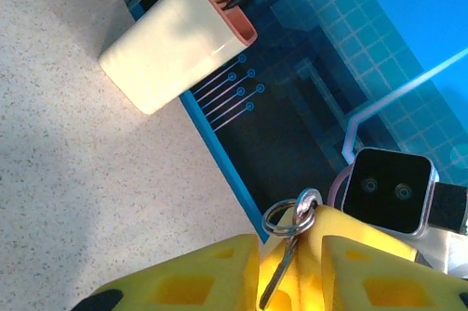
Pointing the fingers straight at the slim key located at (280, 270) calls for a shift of 0 centimetres to the left and 1 centimetre down.
